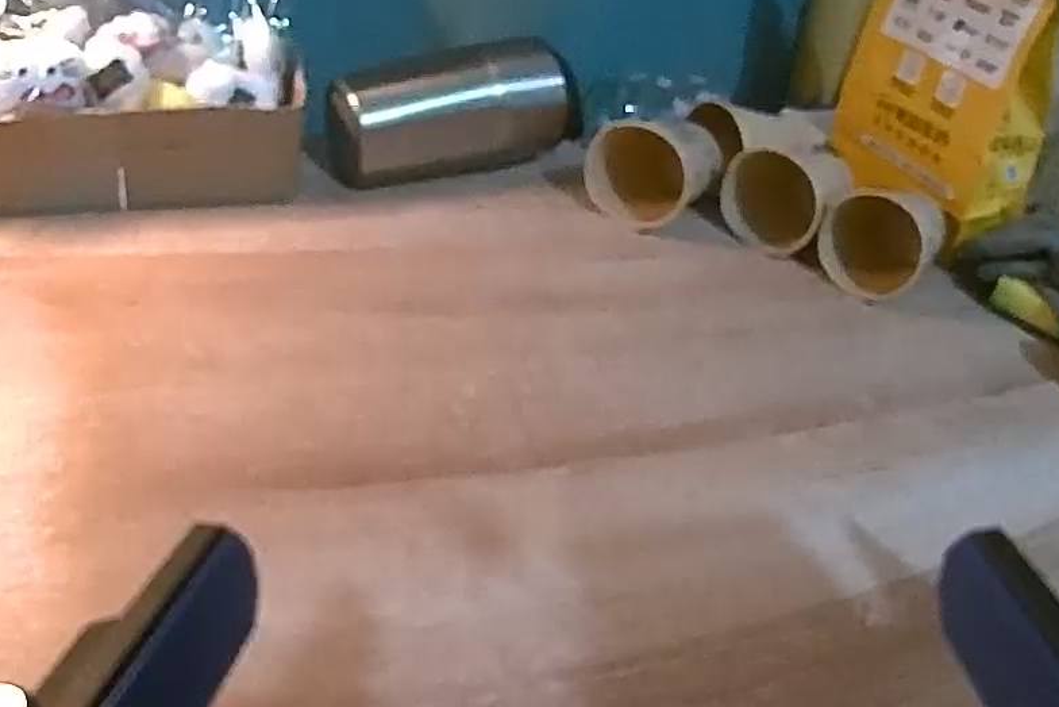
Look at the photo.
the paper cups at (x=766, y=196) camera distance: 55.3 cm.
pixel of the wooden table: (x=395, y=406)
